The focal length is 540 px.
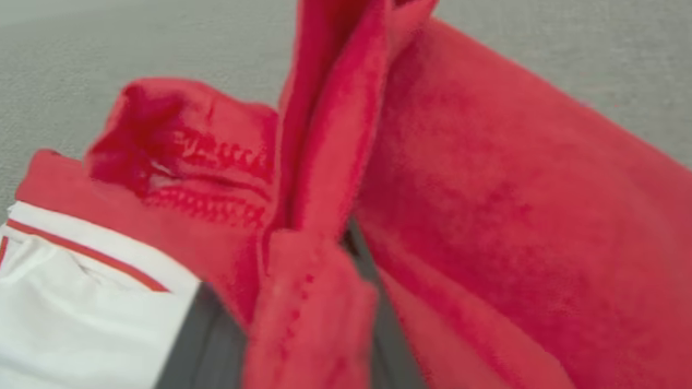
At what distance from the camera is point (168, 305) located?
0.178 metres

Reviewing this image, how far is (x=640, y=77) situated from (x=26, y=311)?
0.243 m

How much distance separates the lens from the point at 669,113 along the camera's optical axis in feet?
0.650

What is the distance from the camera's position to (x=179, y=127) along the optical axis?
9.8 centimetres

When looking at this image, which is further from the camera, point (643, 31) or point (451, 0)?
point (451, 0)

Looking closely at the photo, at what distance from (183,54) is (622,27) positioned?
0.238 metres

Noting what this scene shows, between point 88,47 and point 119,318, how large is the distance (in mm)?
272

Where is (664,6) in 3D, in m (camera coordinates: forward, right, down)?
(0.241, 0.140, -0.084)

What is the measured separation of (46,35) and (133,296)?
0.341m

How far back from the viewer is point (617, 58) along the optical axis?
0.224m

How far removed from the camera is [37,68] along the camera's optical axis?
37.3 centimetres

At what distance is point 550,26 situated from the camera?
248mm

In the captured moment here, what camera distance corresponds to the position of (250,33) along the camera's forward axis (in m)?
0.317

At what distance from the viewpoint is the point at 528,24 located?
0.830 feet

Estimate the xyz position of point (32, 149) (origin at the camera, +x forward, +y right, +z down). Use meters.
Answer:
(0.290, -0.181, -0.026)

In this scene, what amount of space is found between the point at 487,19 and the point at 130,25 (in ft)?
0.873

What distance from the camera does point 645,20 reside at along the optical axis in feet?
0.777

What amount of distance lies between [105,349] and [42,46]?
13.32 inches

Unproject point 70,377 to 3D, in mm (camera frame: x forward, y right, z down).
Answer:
(162, -85, 56)
